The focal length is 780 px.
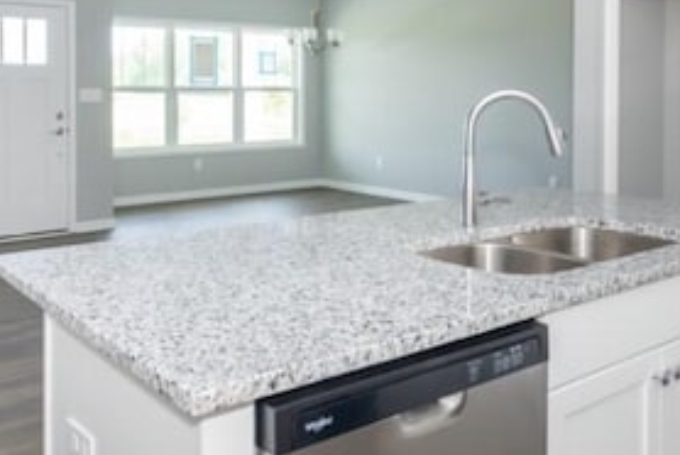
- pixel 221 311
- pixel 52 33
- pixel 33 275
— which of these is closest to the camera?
pixel 221 311

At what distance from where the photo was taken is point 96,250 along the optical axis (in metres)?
1.82

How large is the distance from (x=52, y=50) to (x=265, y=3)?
325cm

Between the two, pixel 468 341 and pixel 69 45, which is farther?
pixel 69 45

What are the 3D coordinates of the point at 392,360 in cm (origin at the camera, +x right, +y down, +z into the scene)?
(8, 21, 127)

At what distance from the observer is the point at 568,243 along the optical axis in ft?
7.70

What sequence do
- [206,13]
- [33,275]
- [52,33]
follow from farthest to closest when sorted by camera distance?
[206,13] > [52,33] > [33,275]

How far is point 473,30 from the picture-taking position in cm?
776

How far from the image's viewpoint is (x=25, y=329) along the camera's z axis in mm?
4087

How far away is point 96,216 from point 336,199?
2.77 meters

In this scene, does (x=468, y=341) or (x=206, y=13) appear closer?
(x=468, y=341)

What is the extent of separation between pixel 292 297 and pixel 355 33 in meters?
8.07

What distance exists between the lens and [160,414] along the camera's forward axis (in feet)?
3.82

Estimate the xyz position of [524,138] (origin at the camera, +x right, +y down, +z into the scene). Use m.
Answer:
(1.76, -0.88, 7.45)

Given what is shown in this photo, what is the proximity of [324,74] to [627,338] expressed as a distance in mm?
8269

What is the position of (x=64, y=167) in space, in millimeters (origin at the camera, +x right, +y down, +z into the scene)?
(-2421, -539, 6698)

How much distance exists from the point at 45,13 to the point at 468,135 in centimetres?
540

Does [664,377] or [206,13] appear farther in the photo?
[206,13]

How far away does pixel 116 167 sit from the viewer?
813cm

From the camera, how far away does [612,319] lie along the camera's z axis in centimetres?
165

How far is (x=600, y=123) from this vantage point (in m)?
3.82

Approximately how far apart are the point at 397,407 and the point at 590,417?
0.60 meters

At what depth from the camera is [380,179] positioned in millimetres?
9027
